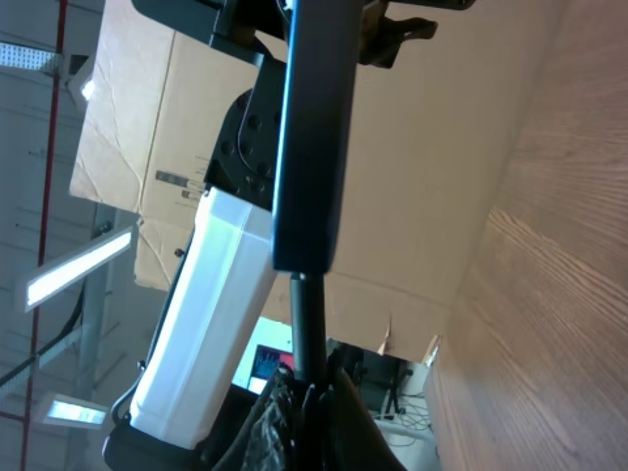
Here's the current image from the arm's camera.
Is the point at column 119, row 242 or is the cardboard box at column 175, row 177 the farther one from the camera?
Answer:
the point at column 119, row 242
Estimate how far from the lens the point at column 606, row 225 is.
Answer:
46.9 cm
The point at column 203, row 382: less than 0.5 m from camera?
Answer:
yes
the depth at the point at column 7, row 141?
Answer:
288.3 cm
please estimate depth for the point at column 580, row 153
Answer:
56.1 cm
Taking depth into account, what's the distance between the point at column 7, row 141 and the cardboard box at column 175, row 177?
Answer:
276.1 cm
